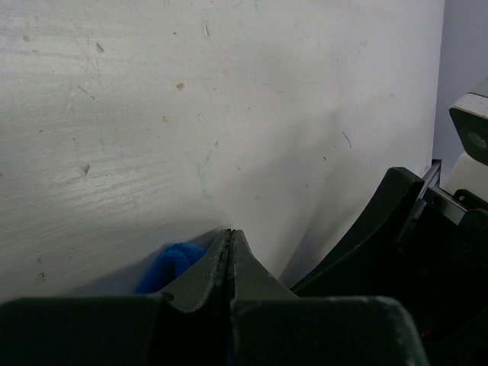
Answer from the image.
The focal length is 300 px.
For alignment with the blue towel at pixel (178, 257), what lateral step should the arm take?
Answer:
2.1cm left, roughly.
